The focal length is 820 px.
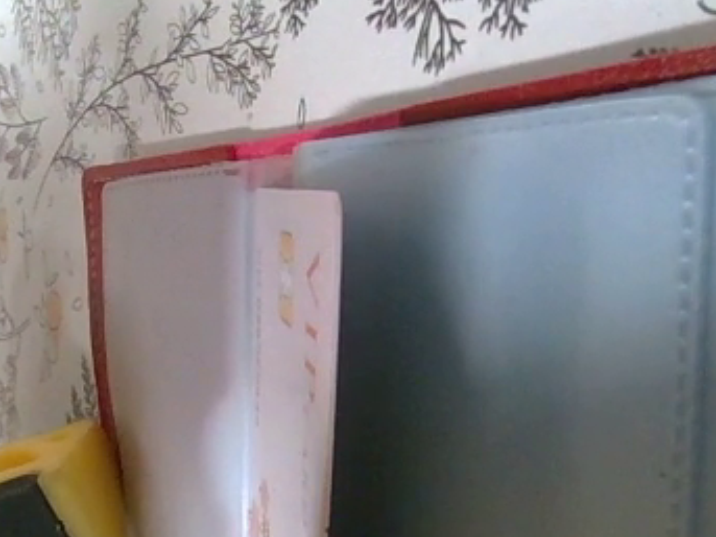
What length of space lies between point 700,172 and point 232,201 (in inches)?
3.12

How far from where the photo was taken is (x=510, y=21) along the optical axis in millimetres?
93

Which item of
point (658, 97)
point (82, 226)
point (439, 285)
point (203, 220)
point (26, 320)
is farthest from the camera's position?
point (26, 320)

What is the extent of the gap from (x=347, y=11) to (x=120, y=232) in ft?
0.27

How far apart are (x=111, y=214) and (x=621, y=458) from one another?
13.0 centimetres

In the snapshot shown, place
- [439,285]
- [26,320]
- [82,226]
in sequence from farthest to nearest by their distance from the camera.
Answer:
[26,320], [82,226], [439,285]

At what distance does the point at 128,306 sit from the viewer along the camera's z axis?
0.560ft

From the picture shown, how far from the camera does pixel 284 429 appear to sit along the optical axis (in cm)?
10.7

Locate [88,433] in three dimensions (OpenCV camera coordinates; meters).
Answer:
(-0.056, 0.034, 0.165)

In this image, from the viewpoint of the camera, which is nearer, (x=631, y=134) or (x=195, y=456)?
(x=631, y=134)

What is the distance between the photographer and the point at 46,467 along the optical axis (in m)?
0.14

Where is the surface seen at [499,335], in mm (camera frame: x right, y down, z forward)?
(15, 7, 89)

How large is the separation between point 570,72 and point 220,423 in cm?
8.4

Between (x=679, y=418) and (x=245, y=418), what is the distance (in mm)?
75

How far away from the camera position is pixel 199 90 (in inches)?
5.92

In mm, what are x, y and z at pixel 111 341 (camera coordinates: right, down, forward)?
(-55, 16, 178)

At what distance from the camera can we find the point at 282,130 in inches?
5.03

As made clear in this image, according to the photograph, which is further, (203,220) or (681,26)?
(203,220)

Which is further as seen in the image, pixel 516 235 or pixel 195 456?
pixel 195 456

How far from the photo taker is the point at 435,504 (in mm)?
98

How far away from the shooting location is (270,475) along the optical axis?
11.5 centimetres

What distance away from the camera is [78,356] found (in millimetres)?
201

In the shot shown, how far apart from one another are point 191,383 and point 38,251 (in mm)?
104
